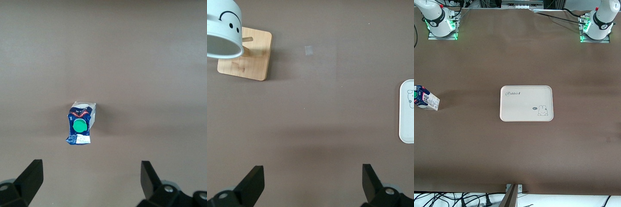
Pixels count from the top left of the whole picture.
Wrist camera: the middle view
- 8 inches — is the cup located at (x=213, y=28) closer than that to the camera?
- no
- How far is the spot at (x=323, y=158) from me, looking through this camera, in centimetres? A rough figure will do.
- 58 centimetres
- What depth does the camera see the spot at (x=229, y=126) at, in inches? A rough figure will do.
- 24 inches
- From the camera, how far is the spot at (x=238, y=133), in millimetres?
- 602 millimetres
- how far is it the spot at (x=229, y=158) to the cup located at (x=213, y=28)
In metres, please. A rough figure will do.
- 0.48 metres
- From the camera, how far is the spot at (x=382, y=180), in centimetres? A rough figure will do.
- 57 centimetres
